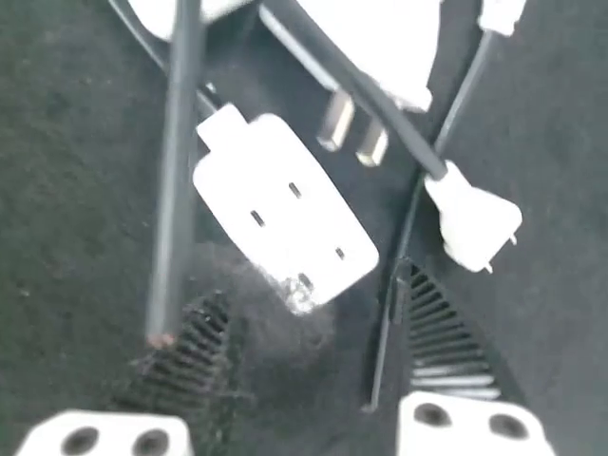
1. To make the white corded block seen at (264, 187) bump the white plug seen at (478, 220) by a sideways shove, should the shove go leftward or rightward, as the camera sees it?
Rightward
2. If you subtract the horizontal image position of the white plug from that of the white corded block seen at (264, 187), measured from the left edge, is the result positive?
No
